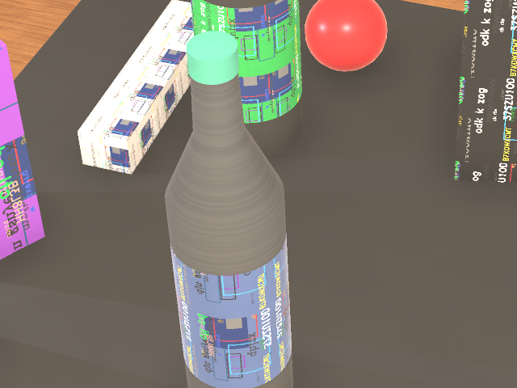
the bottle at [228, 236]/the box at [140, 95] farther from lens ... The box
sensor-to-point [30, 193] distance ... 44 in
point [277, 286] depth ... 37 in
line length the box at [140, 95] to the bottle at [228, 236] ... 15 in
camera range to point [377, 33] ... 50 in
dist point [288, 200] to point [277, 286] ... 10 in
